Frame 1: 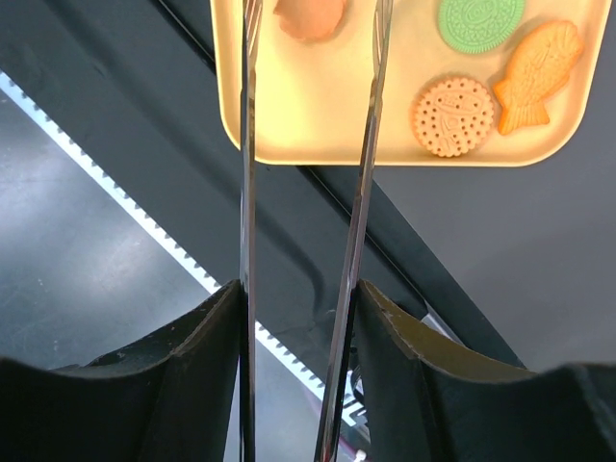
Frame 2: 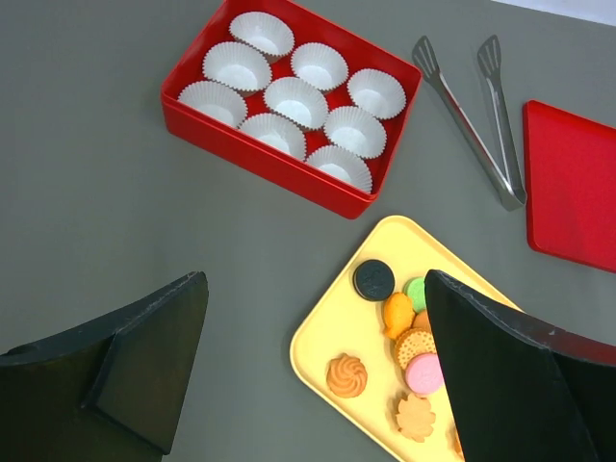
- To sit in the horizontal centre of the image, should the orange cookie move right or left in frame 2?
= left
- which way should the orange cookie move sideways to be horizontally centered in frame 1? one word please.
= left
